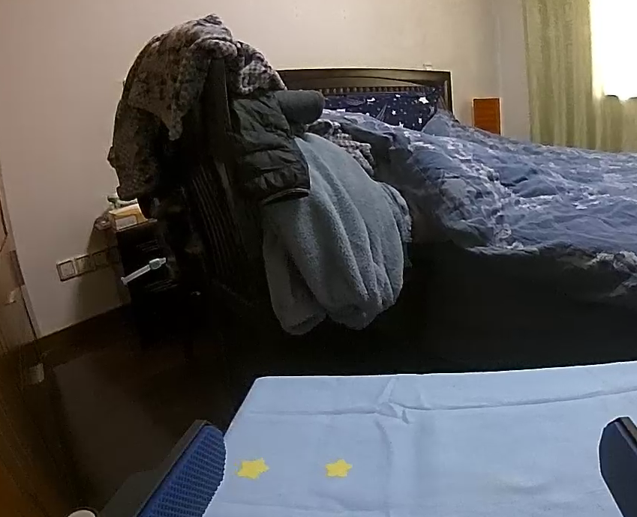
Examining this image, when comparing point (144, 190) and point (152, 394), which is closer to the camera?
point (144, 190)

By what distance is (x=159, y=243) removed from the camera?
172.0cm

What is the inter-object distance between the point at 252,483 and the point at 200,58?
622 millimetres

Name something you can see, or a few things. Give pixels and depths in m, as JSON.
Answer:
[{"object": "blue quilt", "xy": [567, 212], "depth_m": 0.850}]

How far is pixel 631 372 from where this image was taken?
419 mm

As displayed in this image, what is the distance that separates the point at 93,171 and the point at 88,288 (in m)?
0.531

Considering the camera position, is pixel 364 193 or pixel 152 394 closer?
pixel 364 193

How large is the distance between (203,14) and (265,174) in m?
1.784

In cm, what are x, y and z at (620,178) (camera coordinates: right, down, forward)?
(94.7, -27.7, 122.8)

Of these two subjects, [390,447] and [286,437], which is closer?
[390,447]

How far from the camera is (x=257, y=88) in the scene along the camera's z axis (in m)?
0.832

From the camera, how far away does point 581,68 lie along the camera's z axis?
2.850 m

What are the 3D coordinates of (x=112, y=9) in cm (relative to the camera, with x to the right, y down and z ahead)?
(-102.6, -116.5, 178.9)

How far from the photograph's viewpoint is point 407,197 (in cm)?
98.5

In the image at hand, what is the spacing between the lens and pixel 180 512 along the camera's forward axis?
88 mm

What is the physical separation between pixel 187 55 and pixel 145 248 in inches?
46.18

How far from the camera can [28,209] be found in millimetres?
1756

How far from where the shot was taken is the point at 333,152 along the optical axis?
91.6cm
